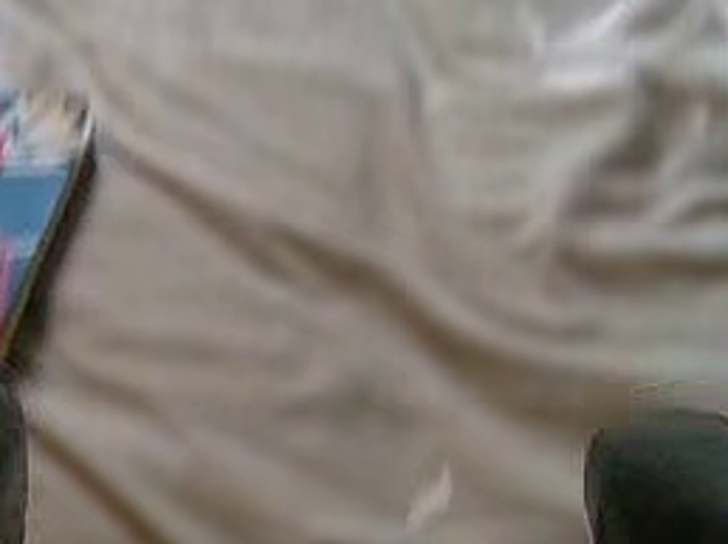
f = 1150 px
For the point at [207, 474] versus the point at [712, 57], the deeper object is the point at [712, 57].
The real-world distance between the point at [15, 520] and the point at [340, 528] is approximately 25.4 cm.
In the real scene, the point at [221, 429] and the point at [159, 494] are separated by 2.9 cm, point to point.
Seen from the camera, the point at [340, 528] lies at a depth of 33.8 cm.
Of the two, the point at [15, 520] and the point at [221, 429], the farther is the point at [221, 429].
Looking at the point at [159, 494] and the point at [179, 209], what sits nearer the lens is the point at [159, 494].
